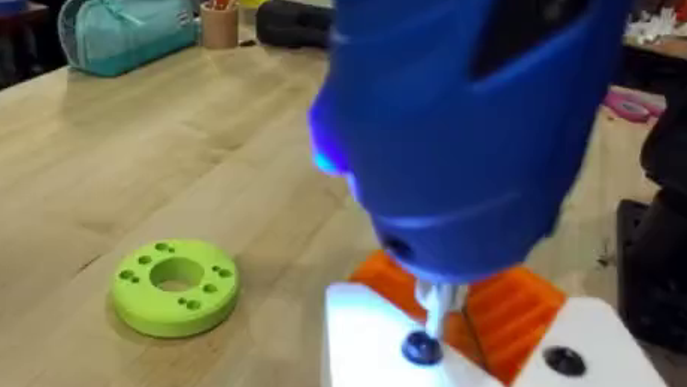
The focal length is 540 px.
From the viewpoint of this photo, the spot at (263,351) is 0.35 metres away.
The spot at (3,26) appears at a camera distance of 1.21 metres.
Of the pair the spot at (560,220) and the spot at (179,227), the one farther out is the spot at (560,220).
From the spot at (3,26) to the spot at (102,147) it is 0.91 metres.
